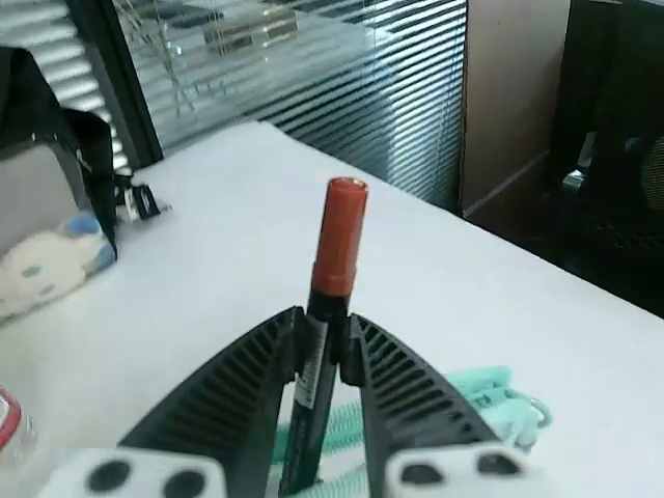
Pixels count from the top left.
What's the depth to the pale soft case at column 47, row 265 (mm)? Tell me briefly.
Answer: Estimated at 442 mm.
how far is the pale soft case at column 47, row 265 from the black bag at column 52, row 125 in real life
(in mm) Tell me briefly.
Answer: Estimated: 133 mm.
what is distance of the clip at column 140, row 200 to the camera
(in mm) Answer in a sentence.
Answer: That's 494 mm.
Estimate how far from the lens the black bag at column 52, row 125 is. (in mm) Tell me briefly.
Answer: Roughly 393 mm from the viewpoint.
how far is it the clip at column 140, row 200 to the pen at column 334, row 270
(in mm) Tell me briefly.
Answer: Straight line: 423 mm.
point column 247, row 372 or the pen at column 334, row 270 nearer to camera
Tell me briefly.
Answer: Point column 247, row 372, by the look of it.
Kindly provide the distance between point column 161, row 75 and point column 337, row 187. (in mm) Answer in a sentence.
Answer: I'd say 639 mm.
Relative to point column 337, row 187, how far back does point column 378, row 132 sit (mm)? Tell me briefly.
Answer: Just about 902 mm.
